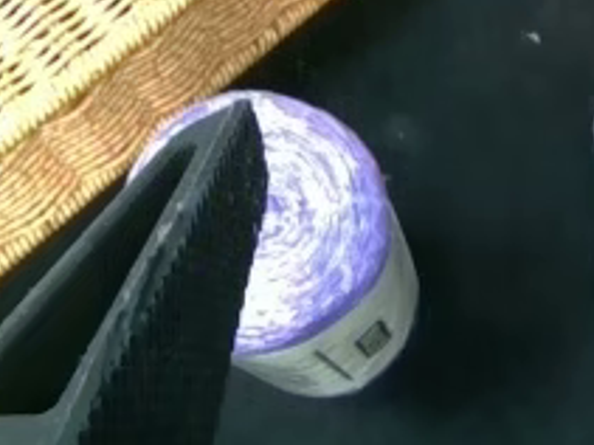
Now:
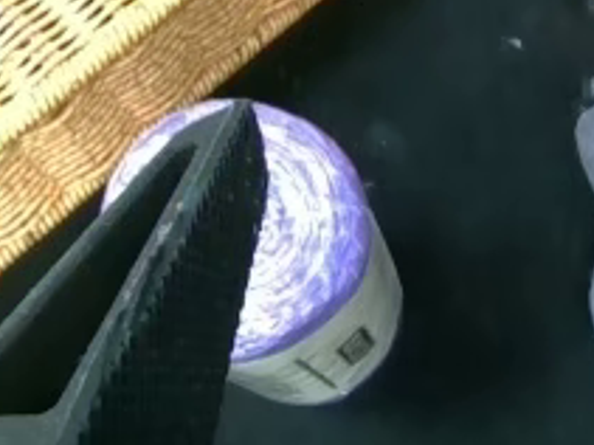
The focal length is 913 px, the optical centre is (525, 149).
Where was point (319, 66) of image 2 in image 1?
[337, 58]
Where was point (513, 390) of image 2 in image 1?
[528, 384]
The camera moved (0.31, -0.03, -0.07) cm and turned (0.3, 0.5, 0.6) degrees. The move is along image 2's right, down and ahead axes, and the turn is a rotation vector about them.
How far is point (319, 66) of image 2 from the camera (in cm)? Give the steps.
In image 1: (337, 58)
Lens distortion: small
Corrected for the turn = (337, 58) rotated by (-0.3, -0.5, -0.6) degrees = (328, 65)
Disparity in x = 328 - 319 = 9 px, too small to triangulate
Estimated depth ≈ 34.3 cm
